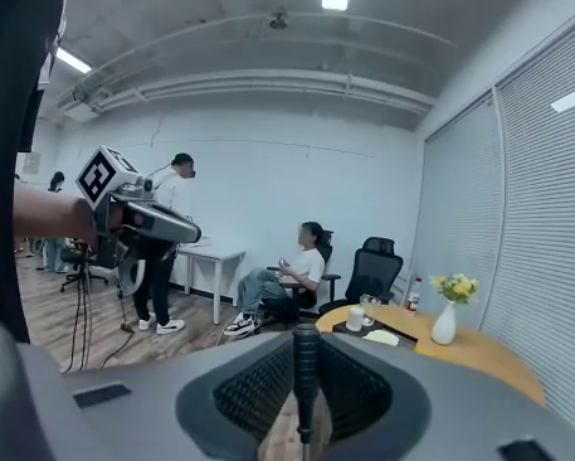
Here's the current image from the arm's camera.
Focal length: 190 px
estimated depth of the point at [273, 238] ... 7.6ft.
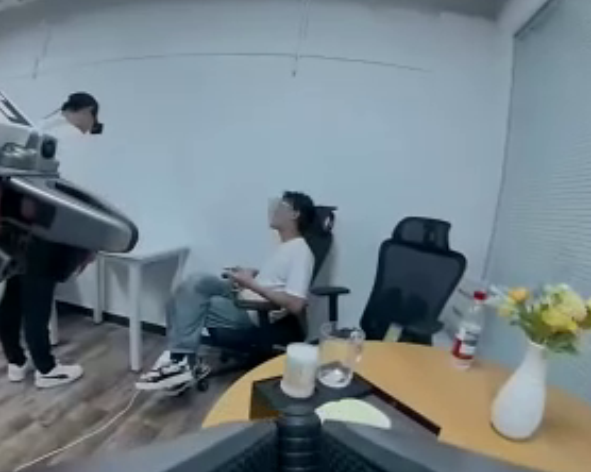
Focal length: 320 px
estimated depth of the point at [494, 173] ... 6.0ft.
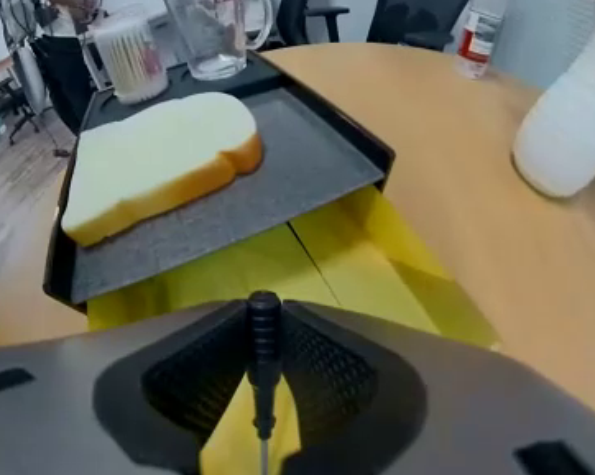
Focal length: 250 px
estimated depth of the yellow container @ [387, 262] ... 0.6ft.
